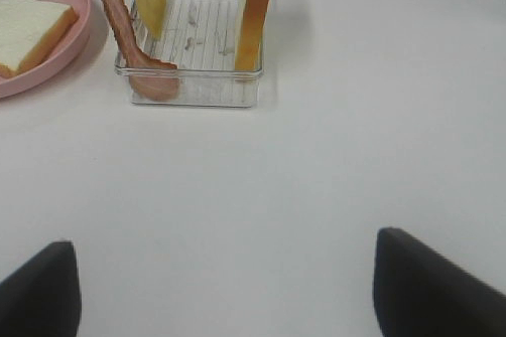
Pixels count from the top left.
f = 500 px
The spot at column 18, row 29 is 3cm above the tabletop.
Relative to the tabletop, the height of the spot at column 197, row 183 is 0cm.
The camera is 35cm above the tabletop.
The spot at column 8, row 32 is 3cm above the tabletop.
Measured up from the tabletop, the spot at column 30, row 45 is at 3cm.
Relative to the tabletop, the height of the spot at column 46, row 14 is 3cm.
